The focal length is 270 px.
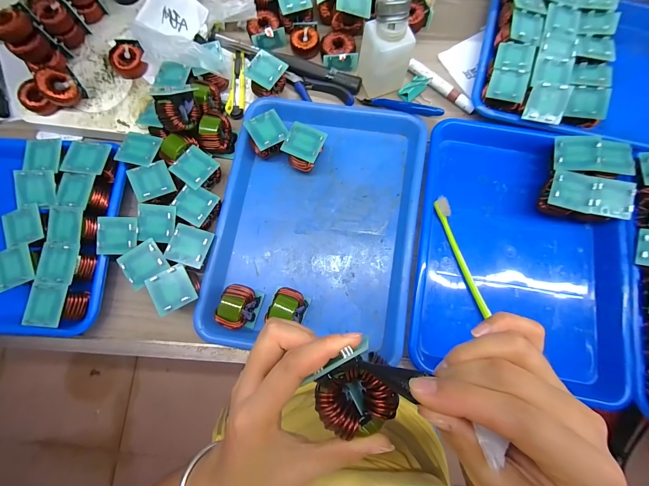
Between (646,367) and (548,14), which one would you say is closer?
(646,367)

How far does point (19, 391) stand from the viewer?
1.158m

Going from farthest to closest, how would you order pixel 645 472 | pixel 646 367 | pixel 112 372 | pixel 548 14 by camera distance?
pixel 645 472 > pixel 112 372 > pixel 548 14 > pixel 646 367

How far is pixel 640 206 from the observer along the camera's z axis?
0.352 metres

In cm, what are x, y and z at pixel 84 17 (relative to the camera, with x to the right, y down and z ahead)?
(-33.8, -31.8, 38.6)

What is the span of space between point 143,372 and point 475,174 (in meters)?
1.248

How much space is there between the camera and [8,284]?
1.022 ft

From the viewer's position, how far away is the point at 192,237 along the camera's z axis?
329 mm

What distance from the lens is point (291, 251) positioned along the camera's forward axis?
1.196ft

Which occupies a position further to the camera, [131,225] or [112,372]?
[112,372]

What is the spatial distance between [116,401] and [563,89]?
150.9cm

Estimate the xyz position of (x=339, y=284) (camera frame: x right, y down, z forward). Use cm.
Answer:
(1.9, 5.3, 35.3)

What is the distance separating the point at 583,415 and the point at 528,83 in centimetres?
41.2

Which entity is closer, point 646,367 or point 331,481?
point 331,481

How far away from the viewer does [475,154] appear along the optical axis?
38.8cm

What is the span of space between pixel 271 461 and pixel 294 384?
52mm

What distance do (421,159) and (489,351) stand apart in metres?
0.274

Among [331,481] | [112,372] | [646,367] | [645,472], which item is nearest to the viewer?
[331,481]

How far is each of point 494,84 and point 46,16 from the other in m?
0.600

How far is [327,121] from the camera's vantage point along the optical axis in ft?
1.274

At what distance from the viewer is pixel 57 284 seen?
1.022 feet

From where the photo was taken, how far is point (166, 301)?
0.310 metres

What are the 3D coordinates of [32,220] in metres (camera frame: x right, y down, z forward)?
(-0.351, -0.027, 0.330)
